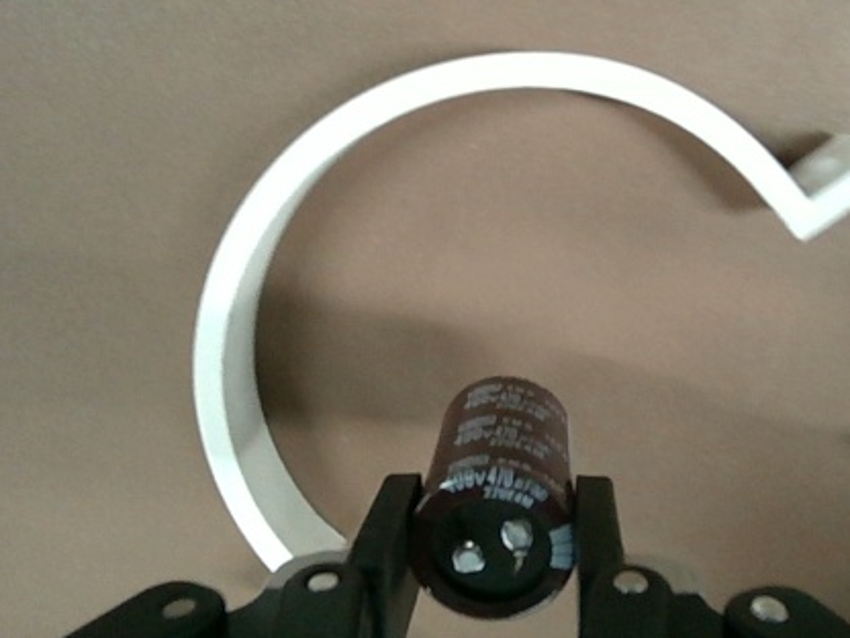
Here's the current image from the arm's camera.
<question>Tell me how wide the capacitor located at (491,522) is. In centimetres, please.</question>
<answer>Approx. 2.7 centimetres.</answer>
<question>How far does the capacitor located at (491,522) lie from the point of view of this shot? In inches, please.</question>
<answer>Approx. 5.5 inches.</answer>
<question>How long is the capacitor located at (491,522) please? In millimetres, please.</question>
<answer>Approx. 50 millimetres.</answer>
